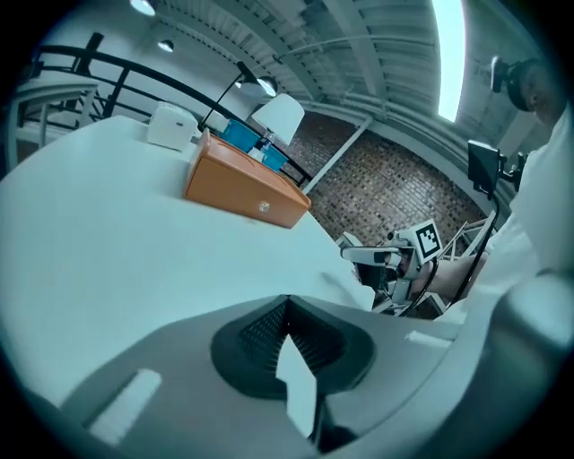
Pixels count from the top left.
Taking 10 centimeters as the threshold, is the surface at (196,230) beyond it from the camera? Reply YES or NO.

YES

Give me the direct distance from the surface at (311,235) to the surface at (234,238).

28 centimeters

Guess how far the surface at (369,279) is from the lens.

26 centimeters

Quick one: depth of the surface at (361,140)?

216 centimeters

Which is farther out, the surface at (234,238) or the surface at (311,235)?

the surface at (311,235)

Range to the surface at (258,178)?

20 centimeters

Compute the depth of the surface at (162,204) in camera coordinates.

13 centimeters

